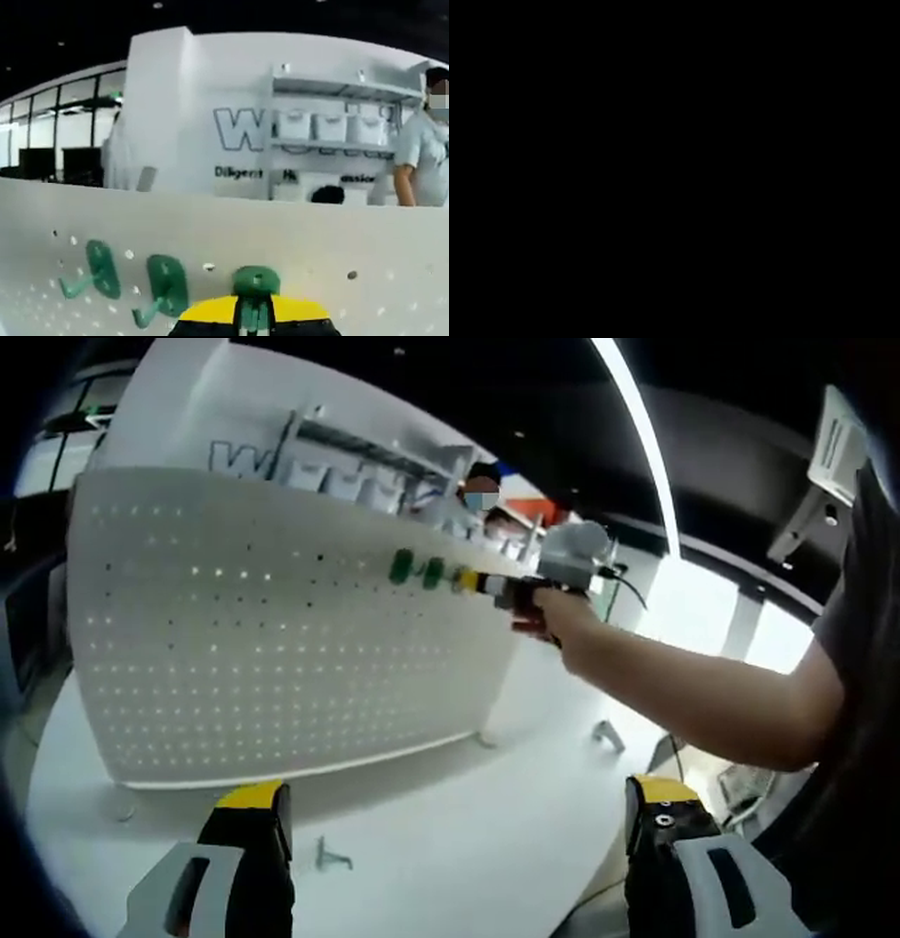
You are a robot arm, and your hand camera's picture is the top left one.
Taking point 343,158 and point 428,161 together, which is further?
point 343,158

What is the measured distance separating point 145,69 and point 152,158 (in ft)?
3.37

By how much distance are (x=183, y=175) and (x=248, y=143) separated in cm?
82.5

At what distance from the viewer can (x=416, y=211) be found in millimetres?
100

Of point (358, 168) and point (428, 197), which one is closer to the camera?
point (428, 197)

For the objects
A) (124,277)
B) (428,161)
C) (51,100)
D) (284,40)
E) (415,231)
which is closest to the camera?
(415,231)

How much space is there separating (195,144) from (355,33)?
222.8 centimetres

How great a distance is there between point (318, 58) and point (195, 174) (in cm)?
189.3

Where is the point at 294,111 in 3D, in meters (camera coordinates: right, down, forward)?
(0.553, -0.463, 1.866)

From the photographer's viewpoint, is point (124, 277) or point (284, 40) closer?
point (124, 277)

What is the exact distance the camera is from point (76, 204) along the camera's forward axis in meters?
0.14

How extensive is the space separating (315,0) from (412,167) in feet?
5.87

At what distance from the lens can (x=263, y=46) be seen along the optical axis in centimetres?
247.2

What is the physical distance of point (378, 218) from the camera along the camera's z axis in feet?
0.34

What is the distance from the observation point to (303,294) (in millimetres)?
115

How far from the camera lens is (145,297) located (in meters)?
0.14

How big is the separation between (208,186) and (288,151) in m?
0.96

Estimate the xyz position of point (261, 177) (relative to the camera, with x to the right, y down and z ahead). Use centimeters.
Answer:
(39.1, 10.4, 257.9)

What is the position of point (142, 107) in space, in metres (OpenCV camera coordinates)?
(-0.921, -0.667, 2.533)

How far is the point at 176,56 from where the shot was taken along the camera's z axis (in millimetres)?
2442

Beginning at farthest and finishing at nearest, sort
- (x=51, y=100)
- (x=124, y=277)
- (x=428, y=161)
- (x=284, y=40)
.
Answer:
(x=51, y=100), (x=284, y=40), (x=428, y=161), (x=124, y=277)

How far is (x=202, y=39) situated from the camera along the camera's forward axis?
261.5 cm

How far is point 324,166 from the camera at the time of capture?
2.42 m
